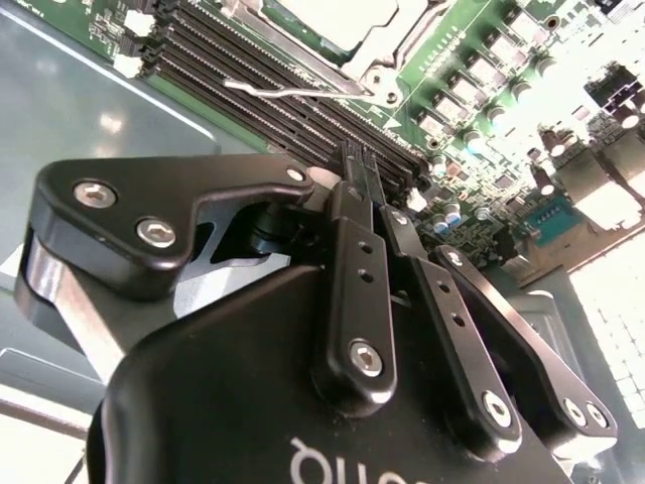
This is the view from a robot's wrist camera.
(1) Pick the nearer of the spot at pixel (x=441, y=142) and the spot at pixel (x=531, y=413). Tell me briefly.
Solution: Closer: the spot at pixel (x=531, y=413)
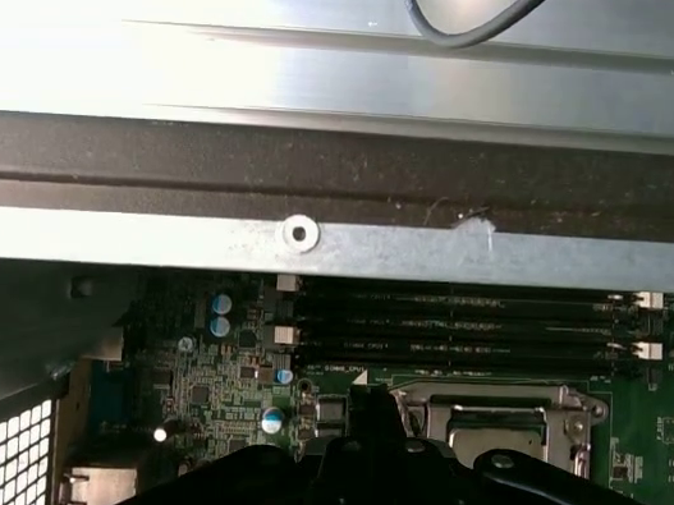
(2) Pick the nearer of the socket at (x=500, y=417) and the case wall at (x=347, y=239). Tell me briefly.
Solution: Closer: the case wall
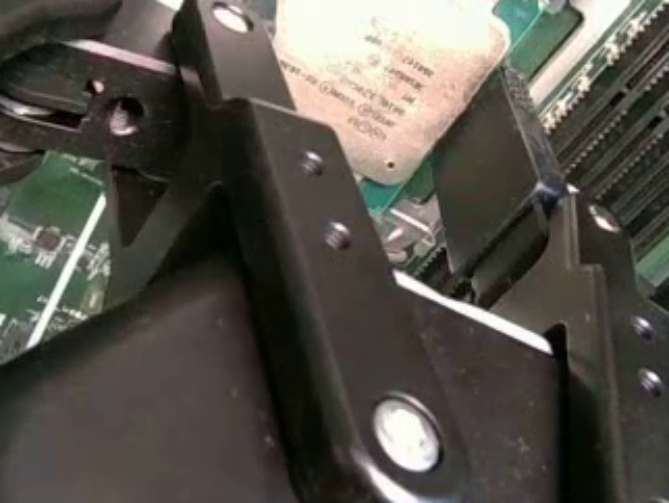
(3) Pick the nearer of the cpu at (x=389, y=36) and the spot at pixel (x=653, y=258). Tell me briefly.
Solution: Closer: the cpu at (x=389, y=36)
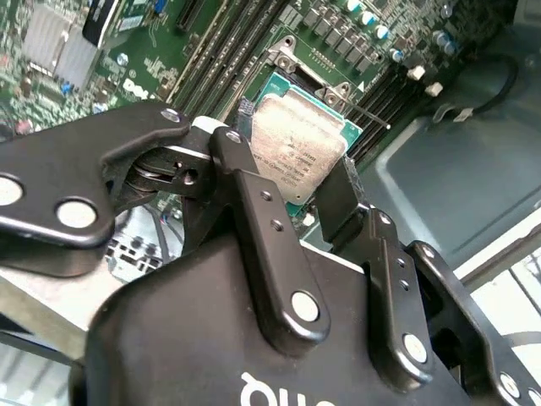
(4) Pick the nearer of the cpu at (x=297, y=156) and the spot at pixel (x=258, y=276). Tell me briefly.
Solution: Closer: the spot at pixel (x=258, y=276)
